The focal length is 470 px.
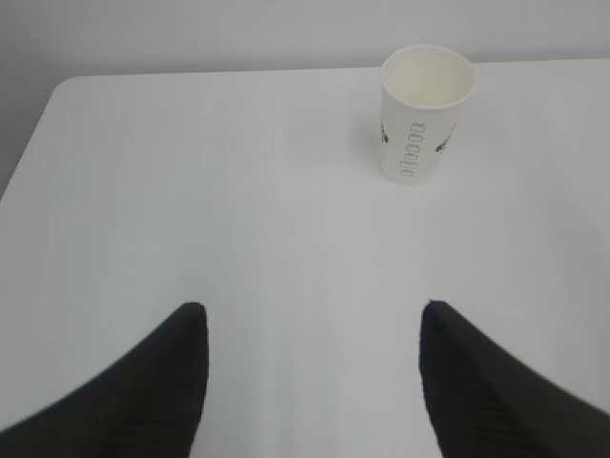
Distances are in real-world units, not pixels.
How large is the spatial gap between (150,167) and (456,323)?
1.559ft

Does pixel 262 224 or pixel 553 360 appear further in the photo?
pixel 262 224

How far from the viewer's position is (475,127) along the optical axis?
54.7 cm

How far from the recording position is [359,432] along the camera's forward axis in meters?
0.347

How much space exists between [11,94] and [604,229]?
2.514 ft

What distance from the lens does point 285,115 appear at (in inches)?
22.44

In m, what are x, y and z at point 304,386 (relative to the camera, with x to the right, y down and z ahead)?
(-0.001, 0.136, 0.369)

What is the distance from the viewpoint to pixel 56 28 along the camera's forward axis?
23.47 inches

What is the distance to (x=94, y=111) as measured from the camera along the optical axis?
0.588 metres

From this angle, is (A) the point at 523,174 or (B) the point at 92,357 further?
(A) the point at 523,174

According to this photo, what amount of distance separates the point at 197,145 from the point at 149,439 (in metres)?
0.489

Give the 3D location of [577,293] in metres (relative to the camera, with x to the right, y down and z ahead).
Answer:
(0.236, 0.069, 0.411)

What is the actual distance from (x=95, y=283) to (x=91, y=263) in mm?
24

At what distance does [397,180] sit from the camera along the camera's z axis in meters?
0.497

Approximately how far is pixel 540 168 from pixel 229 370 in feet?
1.244

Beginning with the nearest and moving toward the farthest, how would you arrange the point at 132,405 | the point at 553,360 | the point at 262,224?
the point at 132,405 < the point at 553,360 < the point at 262,224

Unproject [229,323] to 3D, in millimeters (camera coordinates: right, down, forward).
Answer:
(-66, 95, 404)

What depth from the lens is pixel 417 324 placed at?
39.8cm

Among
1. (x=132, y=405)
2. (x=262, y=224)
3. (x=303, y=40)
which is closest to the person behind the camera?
(x=132, y=405)

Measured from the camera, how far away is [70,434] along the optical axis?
67 millimetres

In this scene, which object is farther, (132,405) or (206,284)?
(206,284)

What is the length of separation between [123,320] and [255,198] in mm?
171

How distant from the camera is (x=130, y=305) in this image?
16.47 inches
